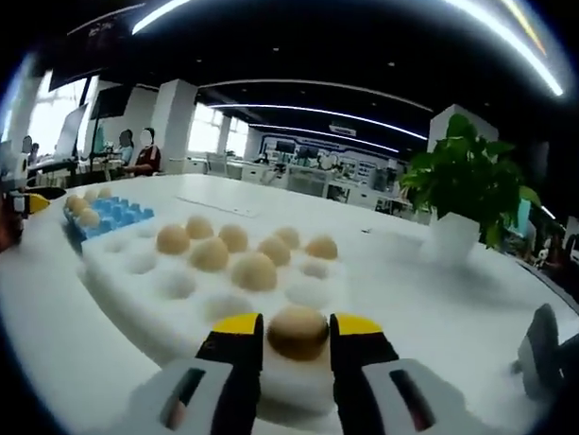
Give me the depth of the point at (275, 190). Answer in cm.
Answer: The depth is 99.4 centimetres.
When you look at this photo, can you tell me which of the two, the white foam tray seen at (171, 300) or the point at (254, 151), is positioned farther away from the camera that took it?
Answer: Probably the point at (254, 151).
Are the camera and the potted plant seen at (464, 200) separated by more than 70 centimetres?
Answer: No.
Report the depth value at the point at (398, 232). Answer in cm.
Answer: 60.7 centimetres or so.
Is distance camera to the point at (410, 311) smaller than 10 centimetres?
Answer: No.
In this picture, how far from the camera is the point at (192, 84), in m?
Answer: 3.488 metres from the camera.
